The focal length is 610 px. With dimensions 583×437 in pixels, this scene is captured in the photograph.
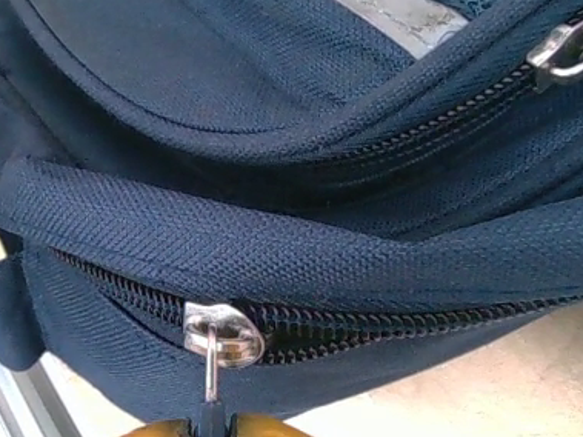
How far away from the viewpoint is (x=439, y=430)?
187 mm

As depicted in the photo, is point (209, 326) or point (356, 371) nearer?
point (209, 326)

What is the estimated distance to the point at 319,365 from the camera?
4.32 inches

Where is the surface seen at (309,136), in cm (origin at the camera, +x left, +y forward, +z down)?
(-0.3, 10.1, -1.4)

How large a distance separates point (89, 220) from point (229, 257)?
2.4 cm

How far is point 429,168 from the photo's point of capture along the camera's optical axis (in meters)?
0.111

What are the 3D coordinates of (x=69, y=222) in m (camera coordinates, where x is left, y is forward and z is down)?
(0.034, 0.089, 0.001)

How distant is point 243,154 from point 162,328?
0.108 ft

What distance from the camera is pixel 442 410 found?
0.187m

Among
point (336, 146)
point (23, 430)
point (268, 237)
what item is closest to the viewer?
point (268, 237)

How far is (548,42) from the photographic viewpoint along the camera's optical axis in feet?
0.323

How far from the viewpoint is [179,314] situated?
9.1 centimetres

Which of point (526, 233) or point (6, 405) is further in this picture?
point (6, 405)

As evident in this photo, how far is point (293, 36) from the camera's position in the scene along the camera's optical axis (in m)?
0.114

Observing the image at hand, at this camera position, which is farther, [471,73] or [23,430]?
[23,430]

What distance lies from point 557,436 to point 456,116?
0.115m

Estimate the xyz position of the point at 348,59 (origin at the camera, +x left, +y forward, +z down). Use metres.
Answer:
(-0.010, 0.108, -0.028)

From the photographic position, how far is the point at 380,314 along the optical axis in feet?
0.280

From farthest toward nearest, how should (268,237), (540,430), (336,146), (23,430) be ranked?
(23,430)
(540,430)
(336,146)
(268,237)

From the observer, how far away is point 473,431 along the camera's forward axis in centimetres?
18.3

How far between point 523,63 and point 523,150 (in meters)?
0.017

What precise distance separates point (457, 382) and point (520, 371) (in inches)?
0.70

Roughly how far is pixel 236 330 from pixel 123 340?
0.132 ft
